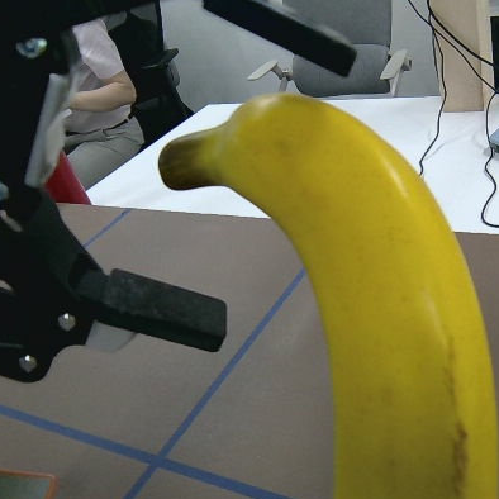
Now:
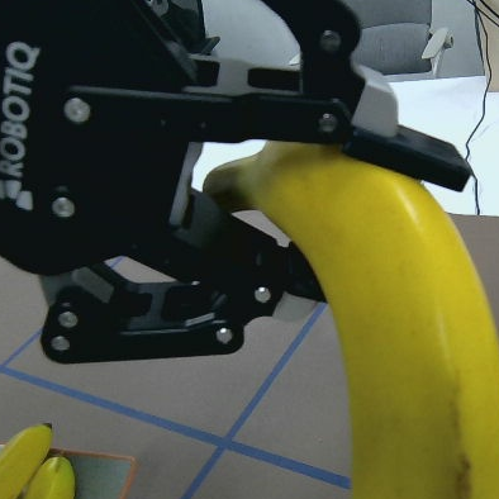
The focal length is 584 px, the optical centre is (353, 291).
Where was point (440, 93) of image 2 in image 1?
[396, 111]
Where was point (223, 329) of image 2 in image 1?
moved
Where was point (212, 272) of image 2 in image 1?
moved
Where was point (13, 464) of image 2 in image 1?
out of view
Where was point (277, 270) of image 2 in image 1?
moved
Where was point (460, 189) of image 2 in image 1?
moved
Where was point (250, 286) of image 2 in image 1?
moved
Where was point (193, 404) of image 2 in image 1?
[125, 419]
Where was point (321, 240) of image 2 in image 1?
moved
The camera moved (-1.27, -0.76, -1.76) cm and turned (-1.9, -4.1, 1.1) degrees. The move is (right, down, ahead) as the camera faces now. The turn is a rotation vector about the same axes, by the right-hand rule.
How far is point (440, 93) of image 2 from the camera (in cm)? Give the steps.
Same point in image 1: (396, 111)
Lens distortion: small
With the camera's turn undone = (396, 111) rotated by (1.9, 4.1, -1.1) degrees = (435, 87)
Shift in y = 87 - 93 = -6 px, too small to triangulate
Depth by eye: about 135.7 cm
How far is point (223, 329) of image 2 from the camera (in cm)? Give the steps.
Same point in image 1: it moved, so can't triangulate
Depth by eye: about 17.7 cm
